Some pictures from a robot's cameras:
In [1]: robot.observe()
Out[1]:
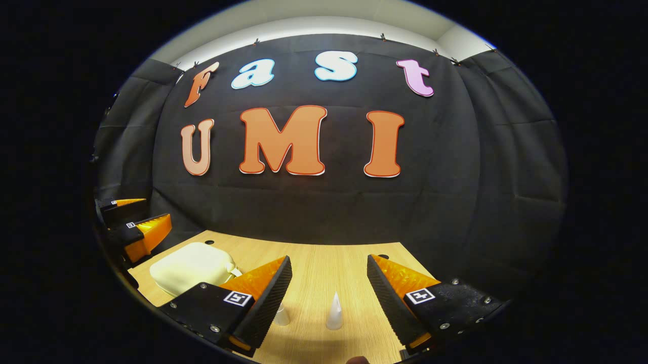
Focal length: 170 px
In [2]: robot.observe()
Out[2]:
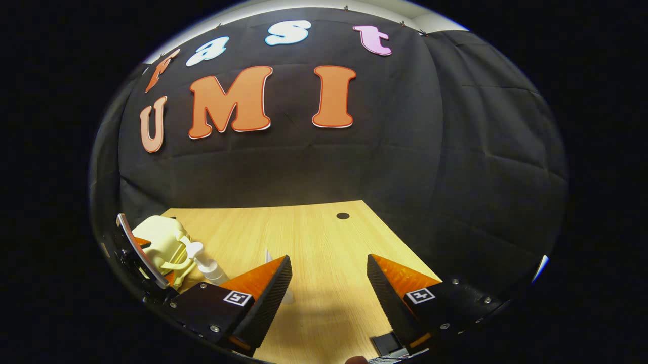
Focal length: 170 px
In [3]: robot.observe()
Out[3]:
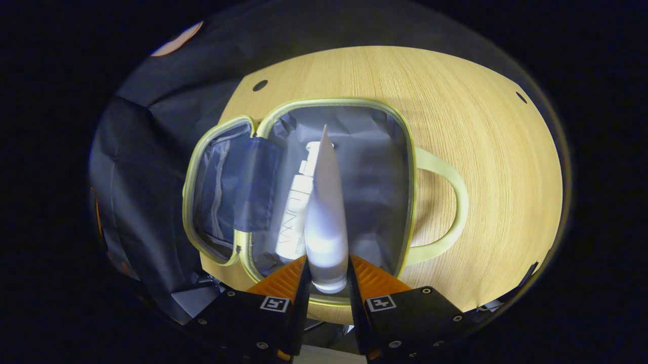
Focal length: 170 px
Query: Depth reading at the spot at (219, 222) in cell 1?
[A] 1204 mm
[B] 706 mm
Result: [B]
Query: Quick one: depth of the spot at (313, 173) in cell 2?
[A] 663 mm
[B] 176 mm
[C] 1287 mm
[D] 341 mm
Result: [A]
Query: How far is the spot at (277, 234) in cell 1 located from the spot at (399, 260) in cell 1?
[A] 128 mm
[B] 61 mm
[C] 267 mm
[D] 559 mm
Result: [D]
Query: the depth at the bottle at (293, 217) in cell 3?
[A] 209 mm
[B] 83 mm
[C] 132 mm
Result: [A]
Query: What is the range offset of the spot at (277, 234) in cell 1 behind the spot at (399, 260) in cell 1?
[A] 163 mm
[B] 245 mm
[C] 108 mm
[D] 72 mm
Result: [A]
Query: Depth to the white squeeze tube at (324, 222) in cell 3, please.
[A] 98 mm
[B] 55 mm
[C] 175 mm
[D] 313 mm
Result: [A]
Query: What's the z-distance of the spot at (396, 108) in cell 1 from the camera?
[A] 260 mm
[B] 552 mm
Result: [B]
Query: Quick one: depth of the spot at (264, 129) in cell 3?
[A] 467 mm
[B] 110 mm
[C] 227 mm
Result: [C]
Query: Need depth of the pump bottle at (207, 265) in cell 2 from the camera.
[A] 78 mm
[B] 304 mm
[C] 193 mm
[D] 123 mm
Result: [C]
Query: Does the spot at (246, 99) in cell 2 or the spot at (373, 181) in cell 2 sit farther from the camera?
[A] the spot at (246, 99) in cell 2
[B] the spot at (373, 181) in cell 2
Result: [B]
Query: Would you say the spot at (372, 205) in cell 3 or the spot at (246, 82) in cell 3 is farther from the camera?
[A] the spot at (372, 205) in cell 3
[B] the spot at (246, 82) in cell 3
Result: [B]
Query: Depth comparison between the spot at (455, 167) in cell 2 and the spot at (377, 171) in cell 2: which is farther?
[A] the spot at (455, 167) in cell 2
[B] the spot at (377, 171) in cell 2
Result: [B]
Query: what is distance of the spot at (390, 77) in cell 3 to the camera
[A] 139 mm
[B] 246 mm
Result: [B]
